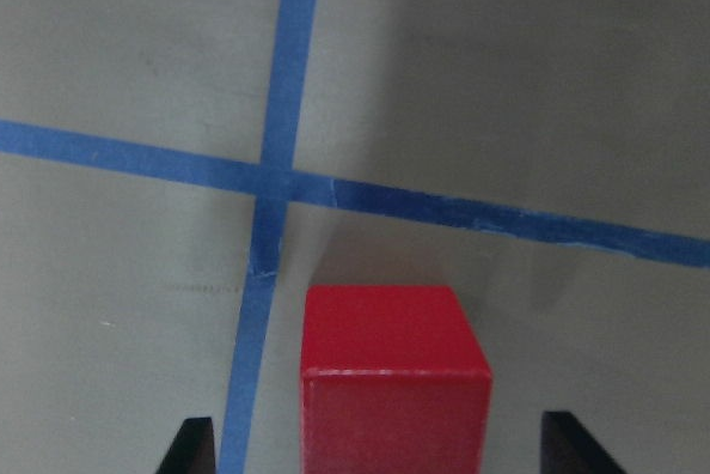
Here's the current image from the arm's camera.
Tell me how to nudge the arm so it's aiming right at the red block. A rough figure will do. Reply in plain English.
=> Centering the claw on the red block means moving it 5 mm to the right and 21 mm up.
